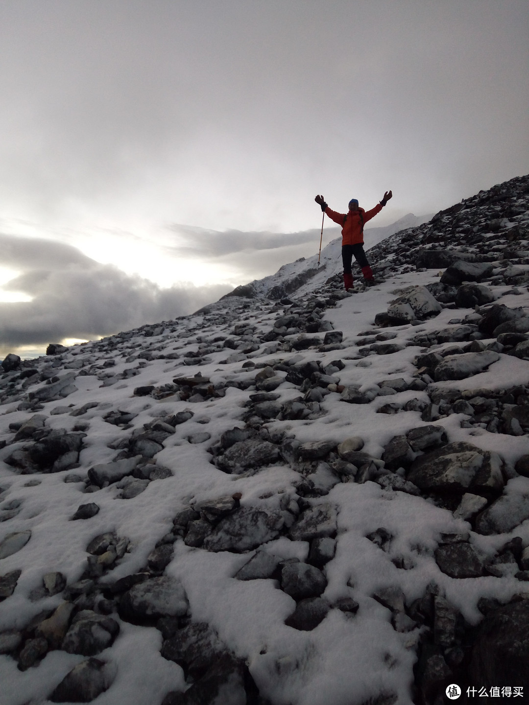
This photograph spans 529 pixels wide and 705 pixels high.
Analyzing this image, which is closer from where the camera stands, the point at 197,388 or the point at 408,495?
the point at 408,495

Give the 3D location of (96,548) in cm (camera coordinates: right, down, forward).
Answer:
(-126, 147, 263)

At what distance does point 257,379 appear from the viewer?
5.63 m

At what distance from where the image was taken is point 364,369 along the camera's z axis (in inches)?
198

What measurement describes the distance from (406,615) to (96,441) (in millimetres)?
3860

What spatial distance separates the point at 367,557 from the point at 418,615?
42 cm

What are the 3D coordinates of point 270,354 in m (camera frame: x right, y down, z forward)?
(0.12, 0.04, 7.02)

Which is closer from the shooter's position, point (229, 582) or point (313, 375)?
point (229, 582)

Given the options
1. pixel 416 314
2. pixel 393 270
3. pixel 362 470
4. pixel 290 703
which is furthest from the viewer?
pixel 393 270

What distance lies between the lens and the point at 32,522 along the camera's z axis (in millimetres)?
2992

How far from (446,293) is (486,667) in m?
7.20

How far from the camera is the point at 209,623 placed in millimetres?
2031

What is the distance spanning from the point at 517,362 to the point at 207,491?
3.53 metres

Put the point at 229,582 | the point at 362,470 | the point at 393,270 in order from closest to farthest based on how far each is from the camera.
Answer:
the point at 229,582
the point at 362,470
the point at 393,270

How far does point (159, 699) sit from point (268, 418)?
2.77 metres

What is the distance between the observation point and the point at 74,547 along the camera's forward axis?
268cm

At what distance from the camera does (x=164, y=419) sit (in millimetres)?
4699

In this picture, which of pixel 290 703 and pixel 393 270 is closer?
pixel 290 703

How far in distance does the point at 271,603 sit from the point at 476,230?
51.2 ft

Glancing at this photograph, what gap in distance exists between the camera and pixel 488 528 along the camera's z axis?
220 centimetres

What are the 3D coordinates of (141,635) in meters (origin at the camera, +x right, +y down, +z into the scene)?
(-0.71, 1.64, 2.03)

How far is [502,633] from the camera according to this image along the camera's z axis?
1.61m

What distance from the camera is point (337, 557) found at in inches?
89.9
